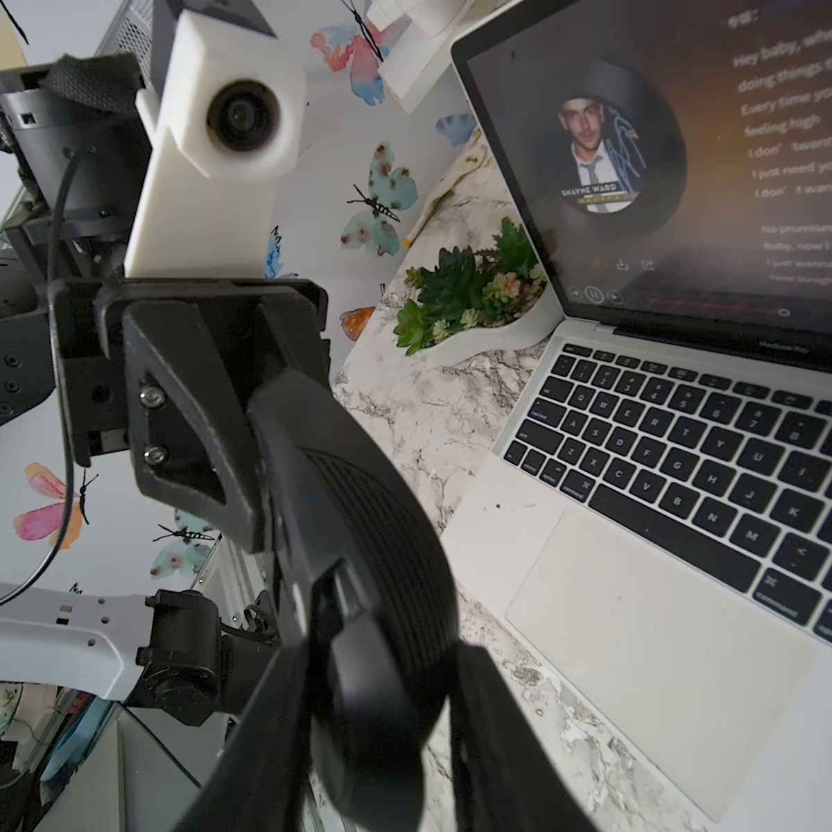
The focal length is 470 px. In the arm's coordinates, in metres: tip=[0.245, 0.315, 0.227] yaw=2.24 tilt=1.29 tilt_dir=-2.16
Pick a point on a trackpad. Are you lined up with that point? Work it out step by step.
Trackpad: pixel (682, 663)
Going straight down, the gripper lands at: (728, 767)
Error right in the image: about -0.003 m
Error up in the image: about 0.041 m
Image right, in the arm's axes = (cos(yaw), sin(yaw)) = (cos(2.24), sin(2.24)) = (-0.620, 0.784)
Image up, in the arm's axes = (-sin(yaw), cos(yaw)) = (-0.784, -0.620)
Move = error right * image right + error up * image up = -0.003 * (-0.620, 0.784) + 0.041 * (-0.784, -0.620) = (-0.030, -0.028) m
Target = tip + move = (0.245, 0.315) + (-0.030, -0.028) = (0.215, 0.287) m
Length of the move = sqrt((-0.030)^2 + (-0.028)^2) = 0.041 m
Lined up (within 0.02 m)? 0.041 >= 0.02, so no
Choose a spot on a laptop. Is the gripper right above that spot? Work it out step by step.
Laptop: pixel (742, 518)
Going straight down, the gripper lands at: (728, 767)
Error right in the image: about 0.049 m
Error up in the image: about 0.097 m
Image right, in the arm's axes = (cos(yaw), sin(yaw)) = (cos(2.24), sin(2.24)) = (-0.620, 0.784)
Image up, in the arm's axes = (-sin(yaw), cos(yaw)) = (-0.784, -0.620)
Move = error right * image right + error up * image up = 0.049 * (-0.620, 0.784) + 0.097 * (-0.784, -0.620) = (-0.106, -0.022) m
Target = tip + move = (0.245, 0.315) + (-0.106, -0.022) = (0.139, 0.293) m
Length of the move = sqrt((-0.106)^2 + (-0.022)^2) = 0.108 m
Lined up (within 0.02 m)? 0.108 >= 0.02, so no
